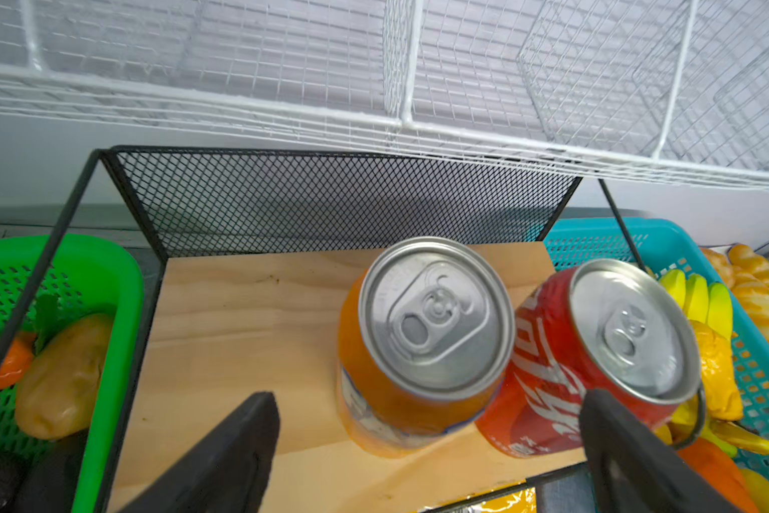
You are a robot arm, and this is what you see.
Q: In the camera's view, should the gripper head left or right to get from the orange can at 425,340 to the red can at 605,332?
A: Right.
Q: If a second camera were placed far out along the first camera's view direction, facing back at it, which object would it see as more distant, the red can at 605,332 or the orange round toy vegetable at 703,455?
A: The red can.
Q: If x runs from the photo's left edge rightward, is the red can at 605,332's x minus the orange can at 425,340's x positive?
A: Yes.
Q: If the orange round toy vegetable at 703,455 and the orange can at 425,340 were lined up directly in front of the lens without changing how far each is from it, which would stay fully visible, the orange round toy vegetable at 703,455 or the orange can at 425,340?
A: The orange can.
Q: Cropping slivers off the image's upper edge, which object is lost sooner, the orange round toy vegetable at 703,455 or the red can at 605,332?
A: The red can.
